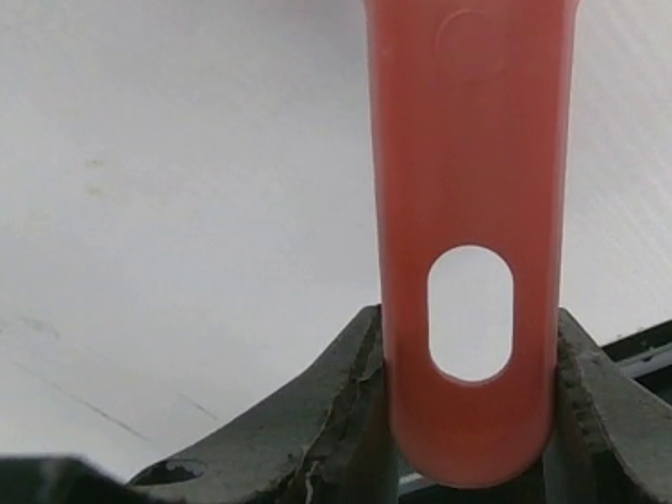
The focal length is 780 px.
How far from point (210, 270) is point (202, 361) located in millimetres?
51

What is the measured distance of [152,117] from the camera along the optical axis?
22.0 cm

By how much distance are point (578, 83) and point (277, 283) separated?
4.69 inches

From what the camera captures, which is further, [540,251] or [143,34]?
[143,34]

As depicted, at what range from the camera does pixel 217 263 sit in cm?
25.7

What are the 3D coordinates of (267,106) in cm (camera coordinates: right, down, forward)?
(-1.7, -3.8, 20.9)

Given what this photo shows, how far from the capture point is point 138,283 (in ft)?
0.894

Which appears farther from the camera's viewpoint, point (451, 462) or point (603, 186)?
point (603, 186)

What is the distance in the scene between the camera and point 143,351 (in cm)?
30.0

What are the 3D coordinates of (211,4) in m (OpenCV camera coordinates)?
(-0.029, -0.059, 0.192)

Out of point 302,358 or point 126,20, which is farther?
point 302,358

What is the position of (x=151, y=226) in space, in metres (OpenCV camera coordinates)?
(-0.055, -0.008, 0.252)

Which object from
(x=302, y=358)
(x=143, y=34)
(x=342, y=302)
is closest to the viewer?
(x=143, y=34)

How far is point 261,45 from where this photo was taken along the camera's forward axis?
19.7cm

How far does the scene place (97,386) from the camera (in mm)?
324

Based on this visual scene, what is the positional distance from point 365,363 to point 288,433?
1.00 inches

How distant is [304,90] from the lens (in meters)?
0.203

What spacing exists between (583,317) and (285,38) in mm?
125

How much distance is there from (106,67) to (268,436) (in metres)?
0.151

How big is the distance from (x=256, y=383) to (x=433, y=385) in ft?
0.616

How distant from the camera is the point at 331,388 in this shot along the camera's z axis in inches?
4.00

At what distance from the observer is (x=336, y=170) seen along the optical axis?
0.719ft

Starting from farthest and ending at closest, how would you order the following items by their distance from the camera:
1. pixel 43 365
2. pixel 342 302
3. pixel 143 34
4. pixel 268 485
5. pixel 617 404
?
pixel 43 365 → pixel 342 302 → pixel 143 34 → pixel 617 404 → pixel 268 485
